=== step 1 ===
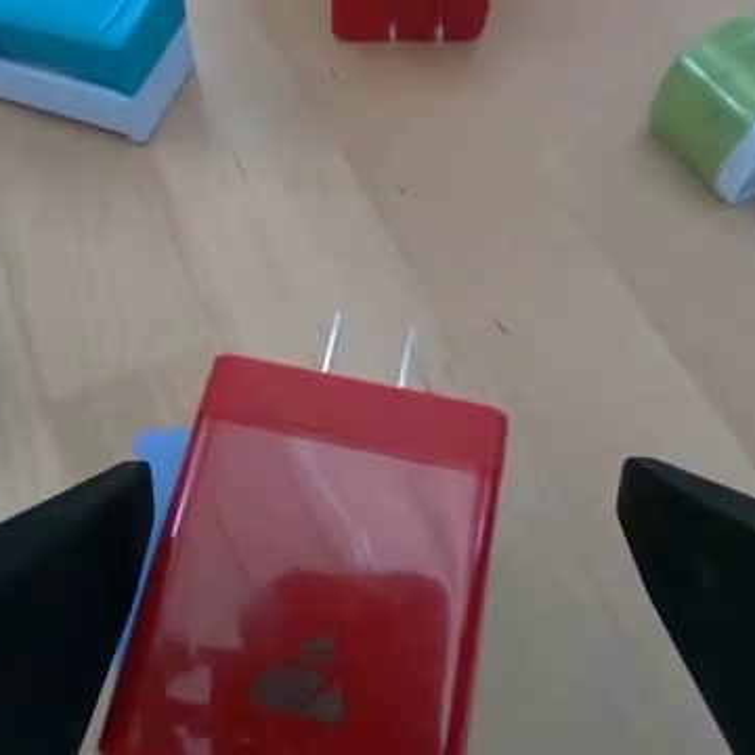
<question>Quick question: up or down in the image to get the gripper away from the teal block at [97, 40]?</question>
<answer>down</answer>
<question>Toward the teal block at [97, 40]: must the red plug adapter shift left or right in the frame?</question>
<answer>left</answer>
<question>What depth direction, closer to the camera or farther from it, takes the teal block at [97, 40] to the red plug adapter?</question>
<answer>closer</answer>
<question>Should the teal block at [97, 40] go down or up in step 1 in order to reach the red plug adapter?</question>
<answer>down</answer>
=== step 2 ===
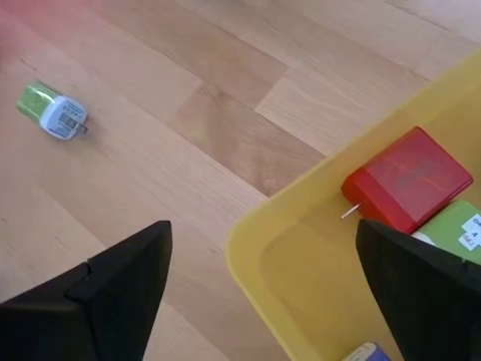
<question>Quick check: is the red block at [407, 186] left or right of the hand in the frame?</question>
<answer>right</answer>
